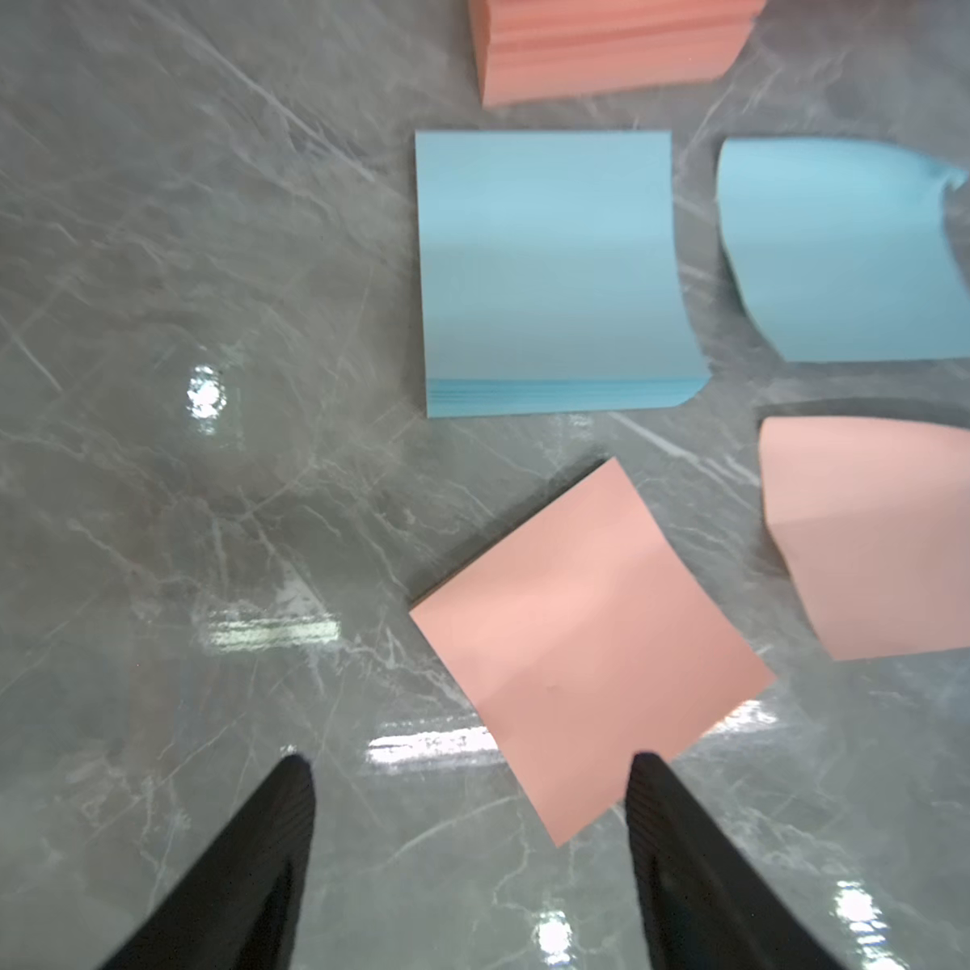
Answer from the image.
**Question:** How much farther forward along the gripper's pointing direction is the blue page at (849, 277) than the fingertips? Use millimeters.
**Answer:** About 115 millimeters.

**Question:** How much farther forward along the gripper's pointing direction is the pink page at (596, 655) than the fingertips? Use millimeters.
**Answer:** About 63 millimeters.

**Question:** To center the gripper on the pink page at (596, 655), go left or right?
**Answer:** Pretty sure it's right.

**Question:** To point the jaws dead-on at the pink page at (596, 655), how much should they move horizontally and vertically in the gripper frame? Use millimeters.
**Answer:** Shift 38 millimeters right and 33 millimeters down.

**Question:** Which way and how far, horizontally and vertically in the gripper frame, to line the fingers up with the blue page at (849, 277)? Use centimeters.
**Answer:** It's 11.8 centimeters right and 6.3 centimeters up in the gripper's frame.

